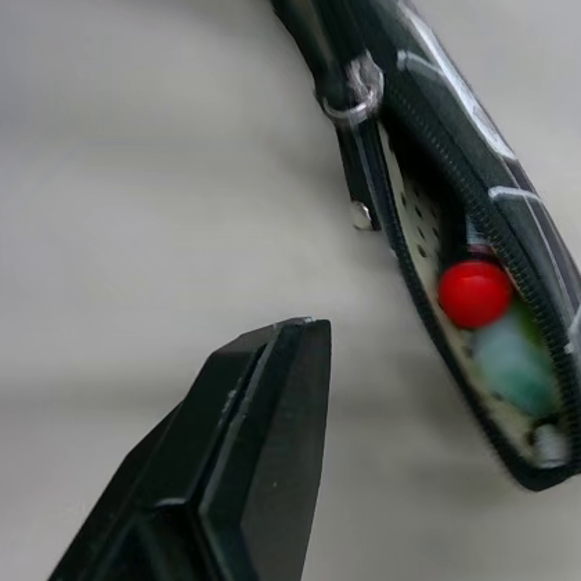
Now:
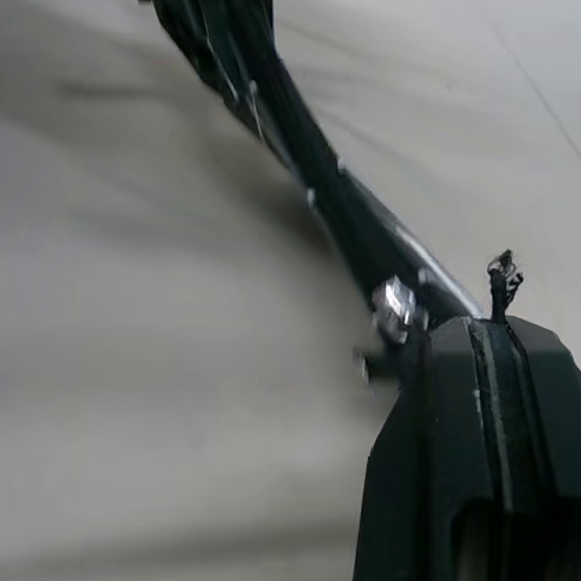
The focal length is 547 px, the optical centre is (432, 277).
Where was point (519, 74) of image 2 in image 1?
out of view
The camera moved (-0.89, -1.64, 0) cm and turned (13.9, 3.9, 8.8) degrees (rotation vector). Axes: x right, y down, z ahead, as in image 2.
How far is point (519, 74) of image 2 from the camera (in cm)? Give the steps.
Match in image 1: out of view, so can't triangulate
Estimated depth ≈ 42.2 cm
